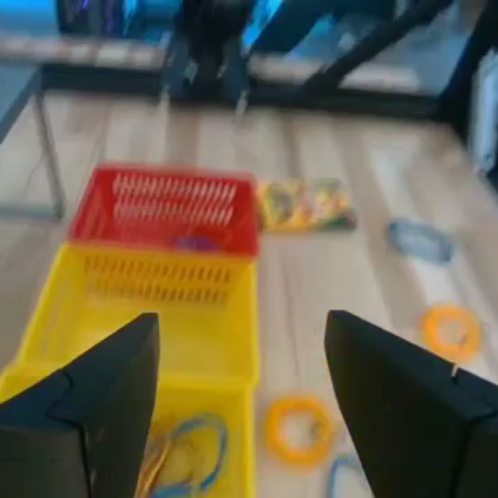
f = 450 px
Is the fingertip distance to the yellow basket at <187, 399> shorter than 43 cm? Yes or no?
yes
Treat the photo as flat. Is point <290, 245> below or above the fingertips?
above
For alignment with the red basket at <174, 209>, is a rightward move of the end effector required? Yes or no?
no
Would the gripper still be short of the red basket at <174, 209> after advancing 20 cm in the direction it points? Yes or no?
yes
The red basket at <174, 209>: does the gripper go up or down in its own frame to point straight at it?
down
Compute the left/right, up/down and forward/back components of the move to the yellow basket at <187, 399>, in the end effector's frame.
left: 2.3 cm, down: 12.8 cm, forward: 13.8 cm
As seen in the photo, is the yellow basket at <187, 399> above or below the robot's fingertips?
below
